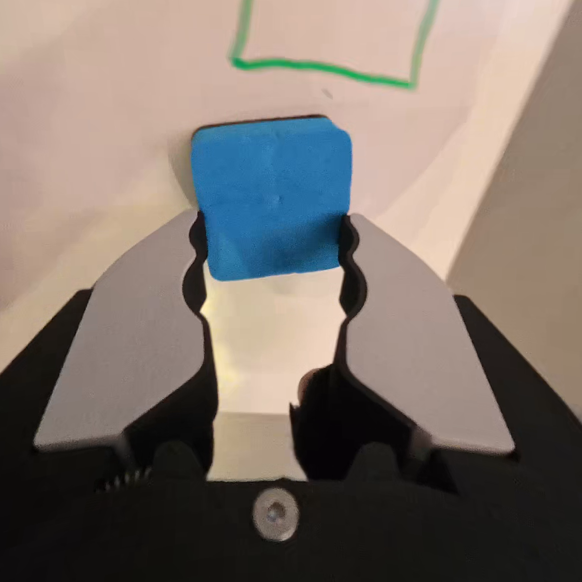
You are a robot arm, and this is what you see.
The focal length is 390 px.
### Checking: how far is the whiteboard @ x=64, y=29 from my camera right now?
About 10.4 centimetres from the camera.

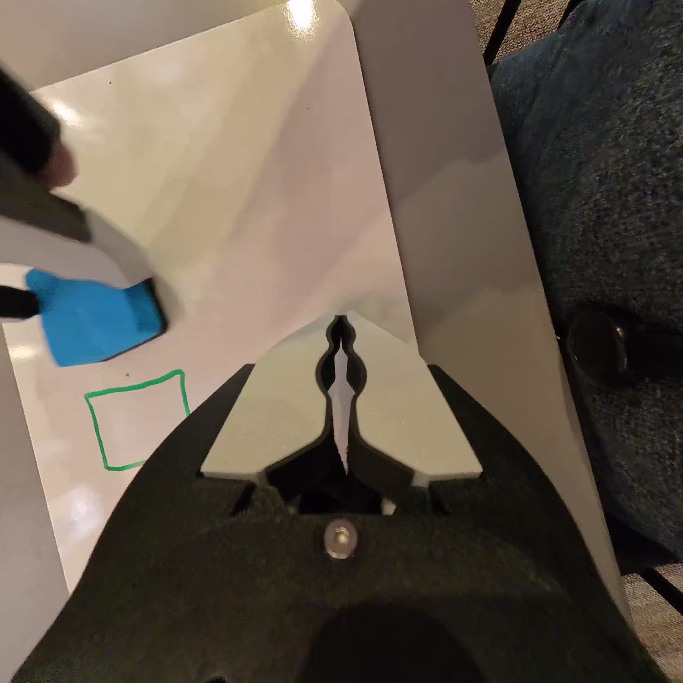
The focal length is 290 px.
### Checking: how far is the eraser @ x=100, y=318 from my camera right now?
About 13.4 centimetres from the camera.

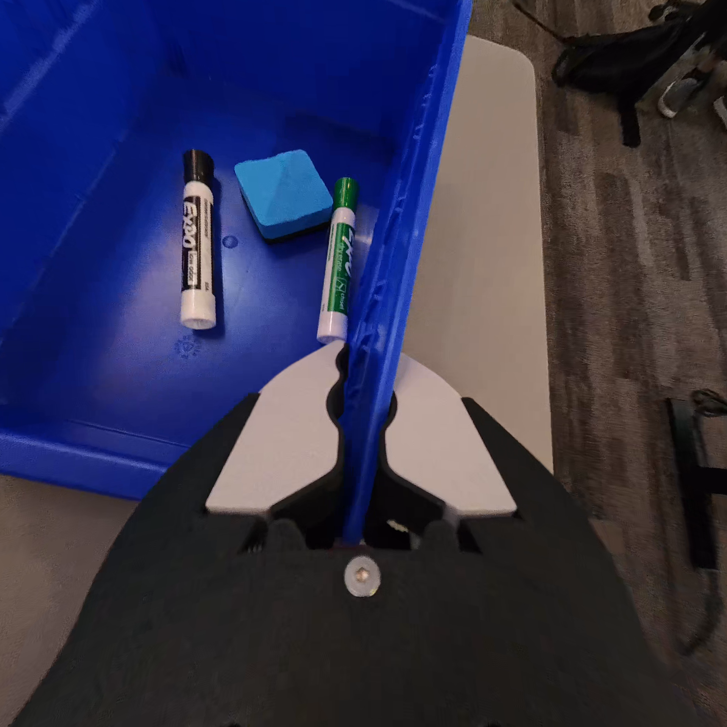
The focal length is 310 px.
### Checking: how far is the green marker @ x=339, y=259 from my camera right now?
About 19.1 centimetres from the camera.

